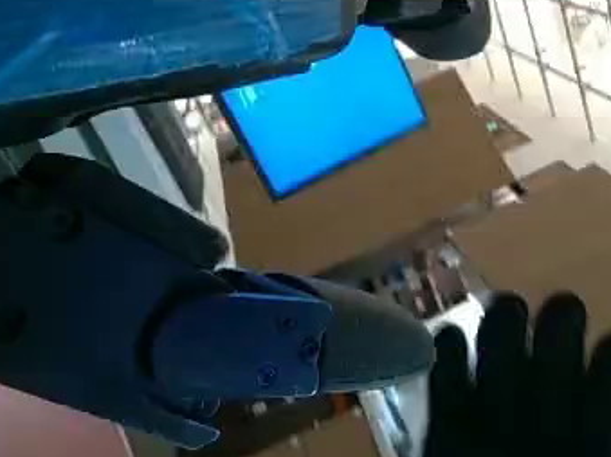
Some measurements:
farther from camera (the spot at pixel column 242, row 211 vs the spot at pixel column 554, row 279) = spot at pixel column 242, row 211
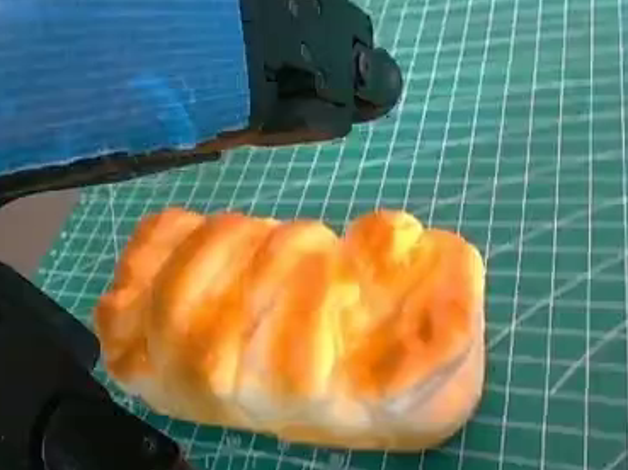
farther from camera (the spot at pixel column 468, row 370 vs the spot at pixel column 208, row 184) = spot at pixel column 208, row 184
